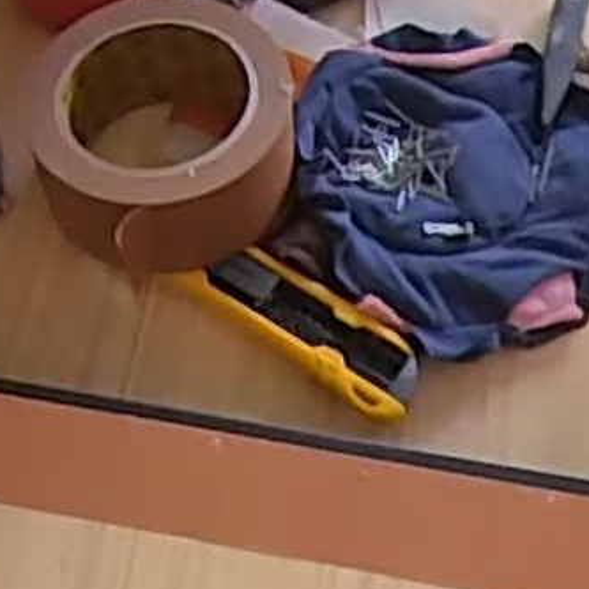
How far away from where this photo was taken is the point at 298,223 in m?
0.539

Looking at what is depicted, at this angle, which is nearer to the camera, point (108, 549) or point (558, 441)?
point (108, 549)

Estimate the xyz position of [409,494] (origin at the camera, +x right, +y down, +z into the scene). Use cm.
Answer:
(4.0, 7.0, 46.9)

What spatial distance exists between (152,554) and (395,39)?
25.5 cm

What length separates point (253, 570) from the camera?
46.1 centimetres

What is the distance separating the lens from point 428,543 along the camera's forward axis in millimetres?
464

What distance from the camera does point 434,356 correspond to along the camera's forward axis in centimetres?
52.6

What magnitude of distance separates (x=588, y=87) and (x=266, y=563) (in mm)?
263

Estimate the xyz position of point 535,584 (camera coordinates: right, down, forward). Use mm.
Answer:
(82, 99, 463)

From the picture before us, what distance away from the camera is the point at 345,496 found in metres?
0.468

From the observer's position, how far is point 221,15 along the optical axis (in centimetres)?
53.5

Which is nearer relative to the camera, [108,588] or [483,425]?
[108,588]

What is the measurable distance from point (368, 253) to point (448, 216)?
0.038 m

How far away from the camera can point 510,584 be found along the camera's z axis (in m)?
0.462

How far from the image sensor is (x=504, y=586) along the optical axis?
0.462 metres

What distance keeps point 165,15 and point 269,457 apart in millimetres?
191

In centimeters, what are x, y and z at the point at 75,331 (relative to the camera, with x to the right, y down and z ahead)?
(-8.9, 1.5, 53.1)

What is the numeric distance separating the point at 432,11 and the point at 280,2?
0.070 m

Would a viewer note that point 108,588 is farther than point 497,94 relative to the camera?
No

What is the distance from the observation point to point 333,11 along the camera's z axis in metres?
0.585

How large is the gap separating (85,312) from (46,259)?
0.029 metres
